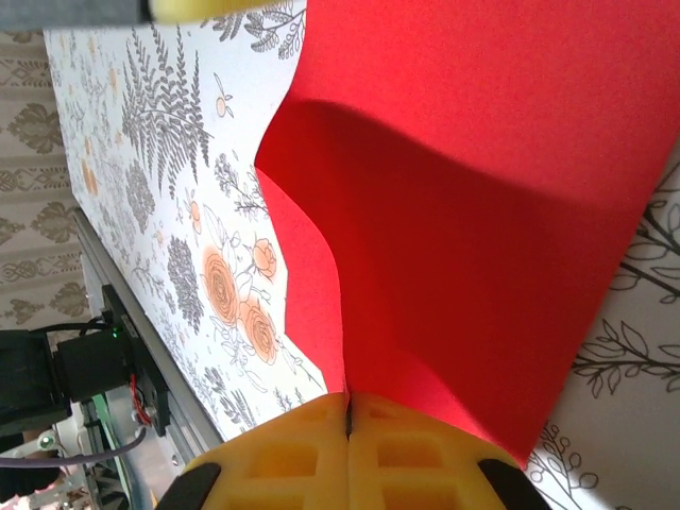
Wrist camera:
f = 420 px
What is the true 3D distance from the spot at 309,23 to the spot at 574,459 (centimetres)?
12.2
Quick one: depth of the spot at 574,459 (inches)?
3.3
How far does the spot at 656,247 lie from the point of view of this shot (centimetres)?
6.5
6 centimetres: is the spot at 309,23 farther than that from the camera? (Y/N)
Y
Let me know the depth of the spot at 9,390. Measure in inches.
13.4
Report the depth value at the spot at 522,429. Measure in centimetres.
8.8
